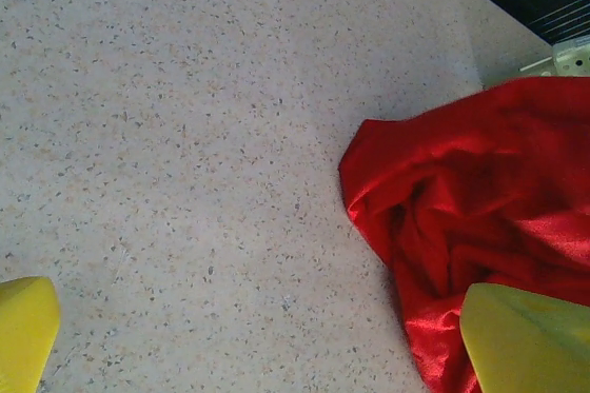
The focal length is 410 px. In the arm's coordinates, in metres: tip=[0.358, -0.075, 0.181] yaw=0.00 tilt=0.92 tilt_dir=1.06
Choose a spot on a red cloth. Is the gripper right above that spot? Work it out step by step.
Red cloth: pixel (469, 192)
Spot straight below the gripper: (98, 284)
Gap right in the image ≈ 0.239 m
Gap up in the image ≈ 0.066 m
Image right, in the arm's axes = (cos(yaw), sin(yaw)) = (cos(0.00), sin(0.00)) = (1.000, 0.000)
Image up, in the arm's axes = (-sin(yaw), cos(yaw)) = (0.000, 1.000)
Move = gap right × image right + gap up × image up = 0.239 × (1.000, 0.000) + 0.066 × (0.000, 1.000) = (0.239, 0.066) m
New position = tip + move = (0.358, -0.075) + (0.239, 0.066) = (0.597, -0.009) m
Length of the move = √(0.239² + 0.066²) = 0.248 m
Lined up (within 0.02 m)? 0.248 ≥ 0.02, so no
